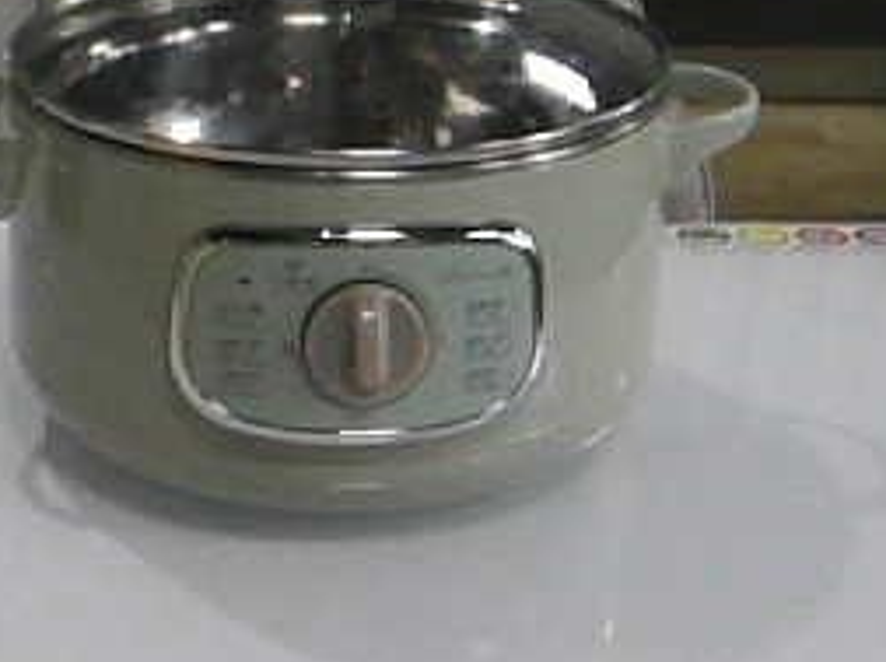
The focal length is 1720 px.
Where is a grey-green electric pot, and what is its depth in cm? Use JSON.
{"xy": [334, 187], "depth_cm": 52.5}
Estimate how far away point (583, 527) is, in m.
0.604
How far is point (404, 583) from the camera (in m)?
0.571
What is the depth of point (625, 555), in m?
0.588
